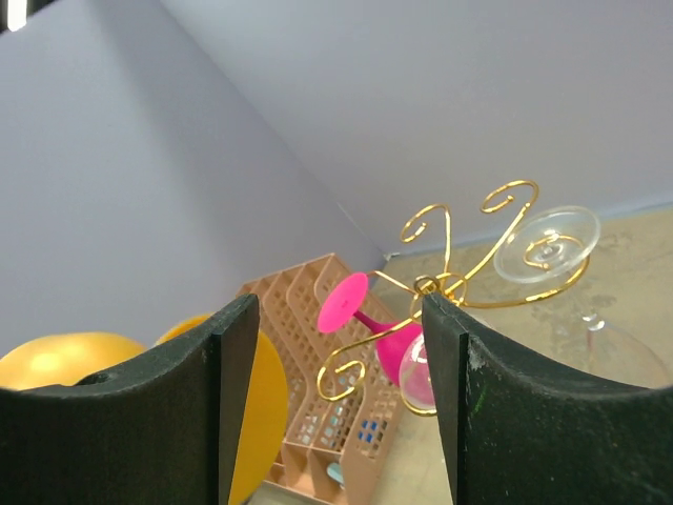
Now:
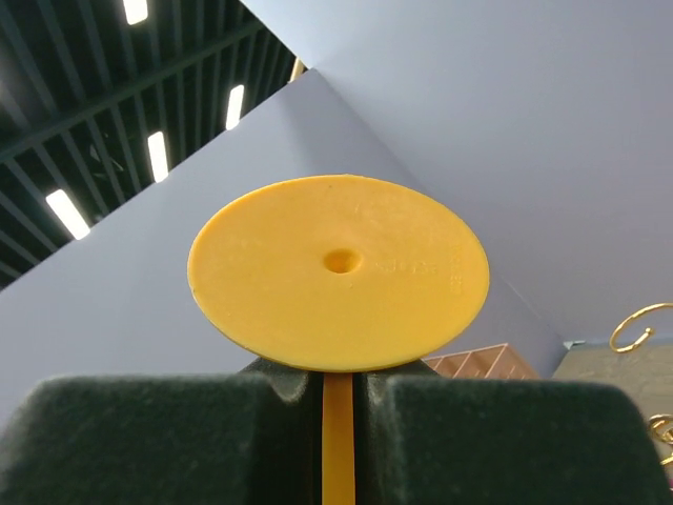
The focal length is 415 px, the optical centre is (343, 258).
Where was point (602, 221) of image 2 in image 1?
[409, 147]
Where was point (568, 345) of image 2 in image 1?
[387, 257]
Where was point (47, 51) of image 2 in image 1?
out of view
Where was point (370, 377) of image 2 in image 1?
on the gripper
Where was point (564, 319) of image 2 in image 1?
[383, 234]
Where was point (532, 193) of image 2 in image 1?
[354, 121]
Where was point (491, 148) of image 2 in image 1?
[318, 77]
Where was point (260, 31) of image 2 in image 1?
out of view
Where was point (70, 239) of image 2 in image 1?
out of view
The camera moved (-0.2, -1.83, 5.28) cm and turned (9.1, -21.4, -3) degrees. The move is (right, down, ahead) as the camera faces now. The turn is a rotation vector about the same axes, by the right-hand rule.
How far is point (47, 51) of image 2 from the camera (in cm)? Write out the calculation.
Same point in image 1: out of view, so can't triangulate
Depth by eye ≈ 176.1 cm
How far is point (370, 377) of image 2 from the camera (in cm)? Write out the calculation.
Same point in image 1: it moves with the camera, so can't triangulate
Depth by eye ≈ 7.8 cm
